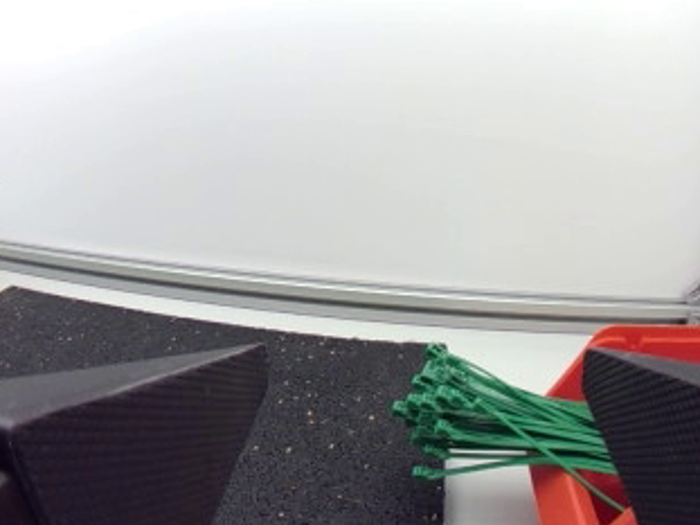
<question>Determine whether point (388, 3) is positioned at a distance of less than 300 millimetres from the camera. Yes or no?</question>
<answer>No.</answer>
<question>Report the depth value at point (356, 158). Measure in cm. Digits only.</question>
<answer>62.0</answer>
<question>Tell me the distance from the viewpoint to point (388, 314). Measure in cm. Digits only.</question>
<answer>62.1</answer>
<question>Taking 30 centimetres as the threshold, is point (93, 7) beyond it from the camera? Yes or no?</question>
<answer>Yes.</answer>
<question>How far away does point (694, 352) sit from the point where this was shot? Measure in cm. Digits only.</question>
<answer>27.8</answer>
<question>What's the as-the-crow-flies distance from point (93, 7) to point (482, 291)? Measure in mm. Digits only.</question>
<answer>693</answer>
